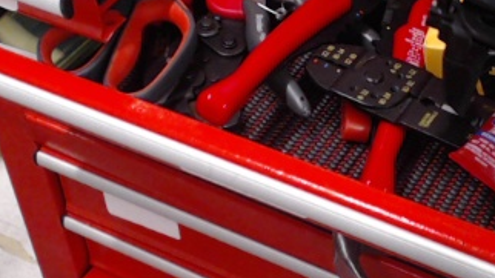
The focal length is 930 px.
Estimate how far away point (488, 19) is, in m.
0.39
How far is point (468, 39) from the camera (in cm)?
38.0
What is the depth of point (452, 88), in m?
0.41
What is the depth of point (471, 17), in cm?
38.2
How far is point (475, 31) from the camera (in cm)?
37.9
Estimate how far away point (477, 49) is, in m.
0.38
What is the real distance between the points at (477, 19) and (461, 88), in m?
0.04
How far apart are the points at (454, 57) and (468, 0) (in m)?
0.02
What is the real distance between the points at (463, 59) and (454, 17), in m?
0.02
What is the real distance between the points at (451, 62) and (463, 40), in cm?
1.5
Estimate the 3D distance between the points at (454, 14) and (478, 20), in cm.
1.2
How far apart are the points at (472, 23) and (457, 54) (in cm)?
1.5
